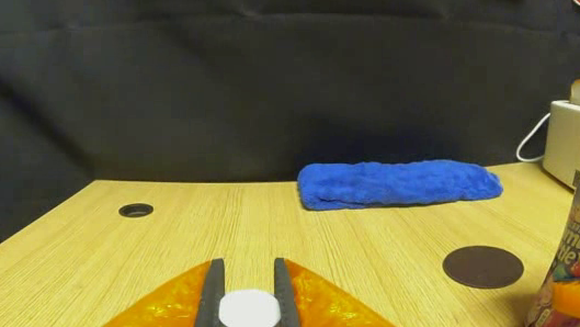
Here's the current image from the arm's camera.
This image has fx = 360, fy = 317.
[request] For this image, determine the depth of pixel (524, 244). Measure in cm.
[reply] 37.4
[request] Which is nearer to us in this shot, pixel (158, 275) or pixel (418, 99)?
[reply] pixel (158, 275)
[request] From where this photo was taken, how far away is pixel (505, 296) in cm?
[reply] 28.7
